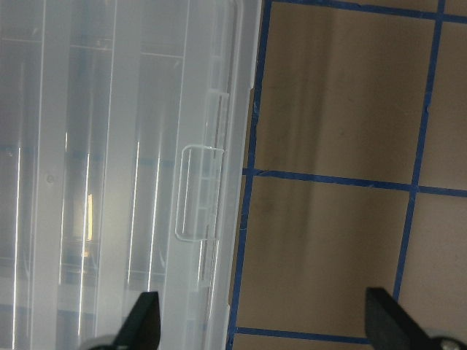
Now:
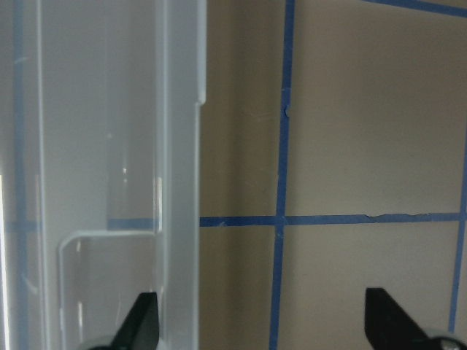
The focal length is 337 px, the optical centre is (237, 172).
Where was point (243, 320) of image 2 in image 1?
[378, 257]
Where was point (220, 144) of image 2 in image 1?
[376, 129]
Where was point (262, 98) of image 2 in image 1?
[410, 99]
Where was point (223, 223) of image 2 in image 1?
[372, 185]
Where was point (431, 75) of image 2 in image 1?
out of view
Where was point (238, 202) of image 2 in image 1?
[385, 171]
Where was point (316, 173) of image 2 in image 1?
[445, 156]
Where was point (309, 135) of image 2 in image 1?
[443, 128]
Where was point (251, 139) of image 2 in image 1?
[399, 127]
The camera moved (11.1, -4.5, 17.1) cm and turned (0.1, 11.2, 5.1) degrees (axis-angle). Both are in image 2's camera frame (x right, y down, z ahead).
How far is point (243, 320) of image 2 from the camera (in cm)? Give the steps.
Match in image 1: (378, 257)
Lens distortion: small
Corrected for the turn = (378, 257) rotated by (-0.1, -11.2, -5.1) degrees = (312, 243)
Shift in y = 243 - 320 = -77 px
Pixels from centre = 243 - 172 = 71 px
Depth = (focal length * move down - pixels from centre * move ahead) / shift = (337 * (-4.5) - 71 * 17.1) / (-77) = (-1516.5 - 1214.1) / (-77) = -2730.6 / (-77) = 35.5 cm
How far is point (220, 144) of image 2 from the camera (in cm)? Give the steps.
Match in image 1: (376, 129)
Lens distortion: small
Corrected for the turn = (376, 129) rotated by (-0.1, -11.2, -5.1) degrees = (300, 123)
Shift in x = 300 - 220 = 80 px
Pixels from centre = 300 - 237 = 63 px
Depth = (focal length * move right - pixels from centre * move ahead) / shift = (337 * 11.1 - 63 * 17.1) / 80 = (3740.7 - 1077.3) / 80 = 2663.4 / 80 = 33.3 cm
